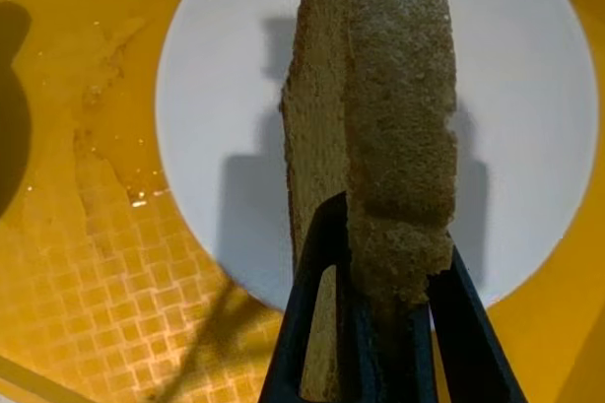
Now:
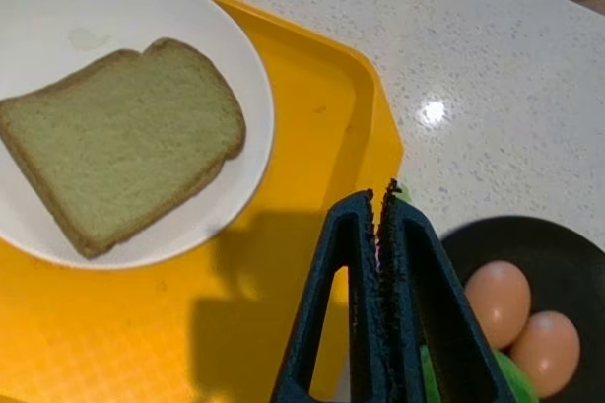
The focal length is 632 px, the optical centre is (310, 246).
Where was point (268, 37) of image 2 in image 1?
[596, 19]
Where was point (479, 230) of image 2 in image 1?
out of view
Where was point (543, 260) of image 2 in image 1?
out of view
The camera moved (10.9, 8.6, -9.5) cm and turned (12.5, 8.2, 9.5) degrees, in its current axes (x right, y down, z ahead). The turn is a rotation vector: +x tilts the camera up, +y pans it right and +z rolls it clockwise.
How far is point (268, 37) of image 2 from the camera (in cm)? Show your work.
Match in image 1: (596, 19)
Lens distortion: small
Without the rotation = (596, 19) rotated by (-12.5, -8.2, -9.5) degrees = (455, 140)
Parallax in x = 455 − 268 = 187 px
Pixels from centre = 455 − 310 = 145 px
Depth = (focal length × move right − pixels from centre × move ahead) / parallax = (632 × 10.9 − 145 × (-9.5)) / 187 = (6888.8 − (-1377.5)) / 187 = 8266.3 / 187 = 44.2 cm
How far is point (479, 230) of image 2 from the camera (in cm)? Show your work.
Match in image 1: out of view, so can't triangulate
Depth by eye ≈ 43.0 cm
